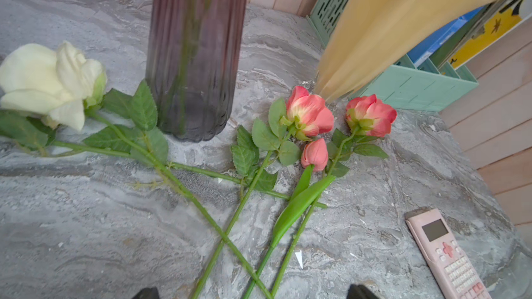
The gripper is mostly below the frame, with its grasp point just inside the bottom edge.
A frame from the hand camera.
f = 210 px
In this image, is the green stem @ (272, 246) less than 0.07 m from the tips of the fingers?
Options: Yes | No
No
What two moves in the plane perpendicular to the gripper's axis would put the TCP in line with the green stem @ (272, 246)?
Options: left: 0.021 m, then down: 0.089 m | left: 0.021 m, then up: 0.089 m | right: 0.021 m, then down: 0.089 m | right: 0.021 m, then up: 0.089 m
right: 0.021 m, then down: 0.089 m
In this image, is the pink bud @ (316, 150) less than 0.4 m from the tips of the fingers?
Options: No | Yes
Yes
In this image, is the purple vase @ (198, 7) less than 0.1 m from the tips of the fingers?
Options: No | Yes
No
